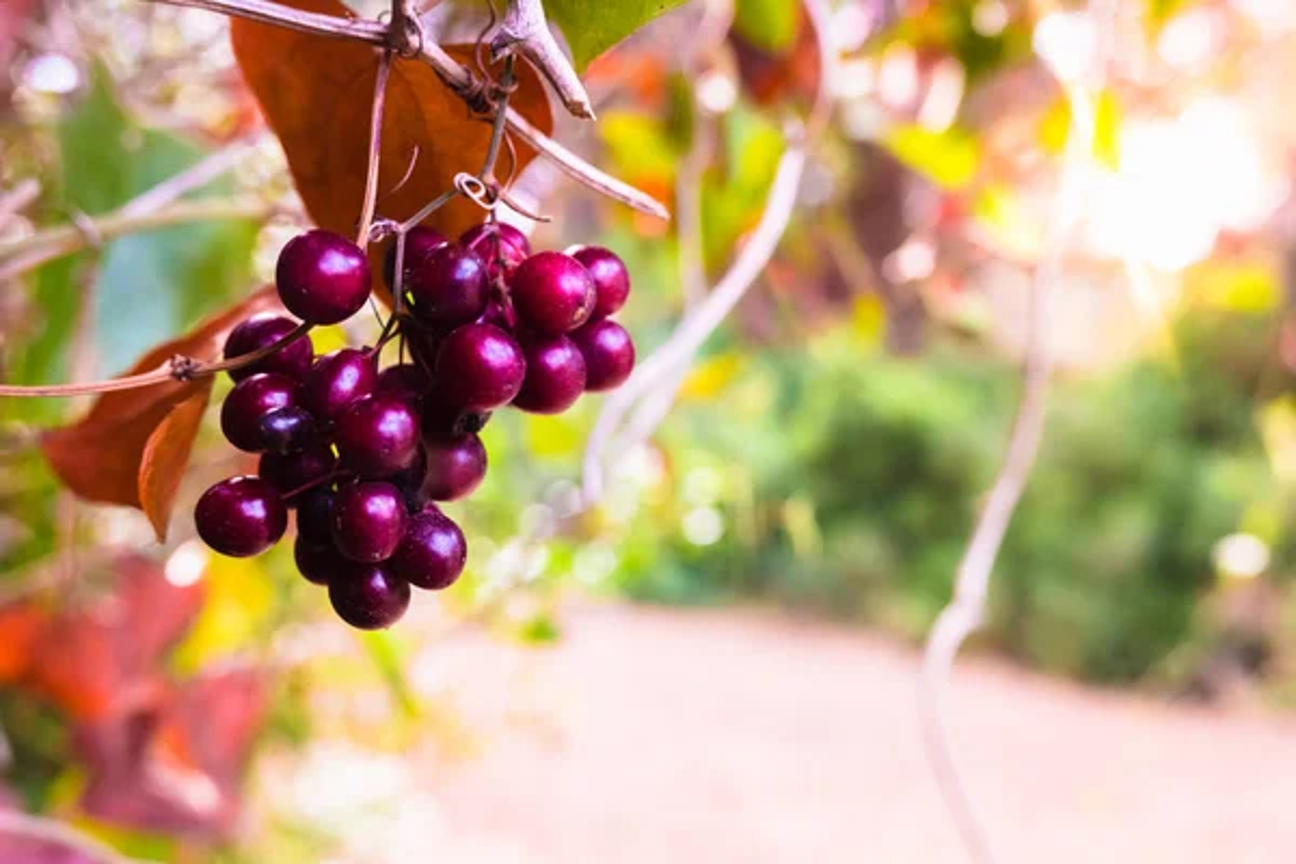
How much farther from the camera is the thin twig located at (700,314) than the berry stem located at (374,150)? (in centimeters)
13.0 cm
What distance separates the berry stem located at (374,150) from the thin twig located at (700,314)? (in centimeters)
13.4 cm
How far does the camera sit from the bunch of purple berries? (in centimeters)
14.9 cm
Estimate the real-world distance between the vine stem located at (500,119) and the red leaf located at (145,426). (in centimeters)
5.6 cm
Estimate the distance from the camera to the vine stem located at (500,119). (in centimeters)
15.3 cm
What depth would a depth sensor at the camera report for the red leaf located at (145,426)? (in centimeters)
18.1 cm
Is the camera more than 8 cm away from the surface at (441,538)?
yep
